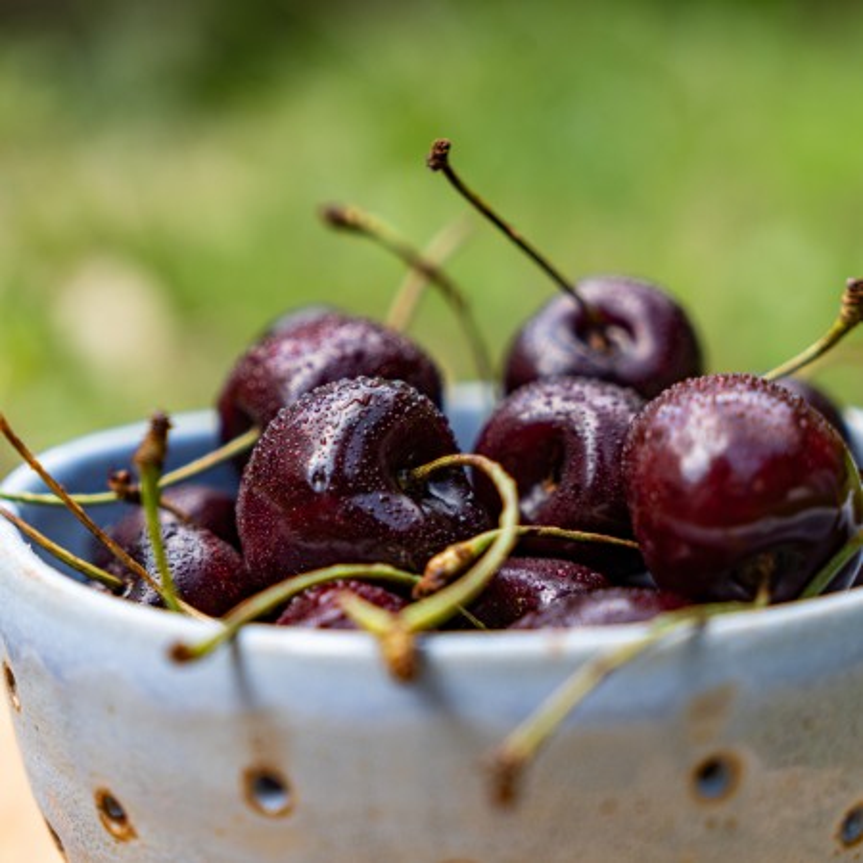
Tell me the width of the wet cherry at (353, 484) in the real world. ~0.025 meters
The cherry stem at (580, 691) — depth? ~0.221 meters
